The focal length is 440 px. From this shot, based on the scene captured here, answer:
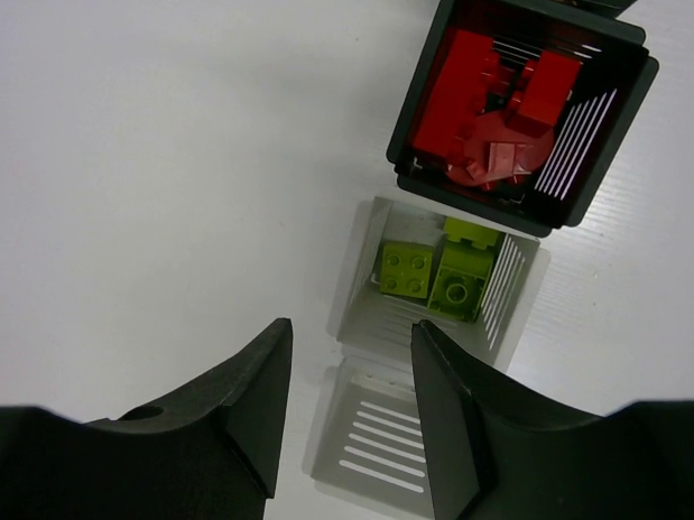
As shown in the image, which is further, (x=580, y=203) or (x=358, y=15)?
(x=358, y=15)

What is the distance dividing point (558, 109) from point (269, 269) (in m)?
0.215

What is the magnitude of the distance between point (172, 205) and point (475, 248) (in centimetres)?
22.3

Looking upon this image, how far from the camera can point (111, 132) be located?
33.2 cm

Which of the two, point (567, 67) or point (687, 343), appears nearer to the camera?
point (567, 67)

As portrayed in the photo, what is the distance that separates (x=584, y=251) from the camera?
277 millimetres

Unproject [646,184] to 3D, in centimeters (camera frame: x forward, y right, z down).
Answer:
(26.0, 18.1, -4.6)

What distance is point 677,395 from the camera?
284mm

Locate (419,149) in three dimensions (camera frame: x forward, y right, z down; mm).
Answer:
(223, 37, -56)

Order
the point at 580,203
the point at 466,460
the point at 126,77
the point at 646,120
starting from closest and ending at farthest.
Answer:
1. the point at 466,460
2. the point at 580,203
3. the point at 646,120
4. the point at 126,77

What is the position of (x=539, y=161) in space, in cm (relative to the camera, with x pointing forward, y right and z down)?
(24.0, 10.6, -5.4)

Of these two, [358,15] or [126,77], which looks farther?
[126,77]

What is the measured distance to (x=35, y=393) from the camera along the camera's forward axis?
0.412m

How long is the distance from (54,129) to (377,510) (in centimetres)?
35.4

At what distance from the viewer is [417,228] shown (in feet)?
0.973

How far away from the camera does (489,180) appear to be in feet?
0.809

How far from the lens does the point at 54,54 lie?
0.328 m

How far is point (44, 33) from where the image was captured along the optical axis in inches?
12.85

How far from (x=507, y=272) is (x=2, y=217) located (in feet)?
1.317

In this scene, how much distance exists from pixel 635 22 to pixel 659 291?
161 mm

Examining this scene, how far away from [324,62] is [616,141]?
0.187 m

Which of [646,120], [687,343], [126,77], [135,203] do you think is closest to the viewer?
[646,120]

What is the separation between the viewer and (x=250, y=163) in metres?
0.313
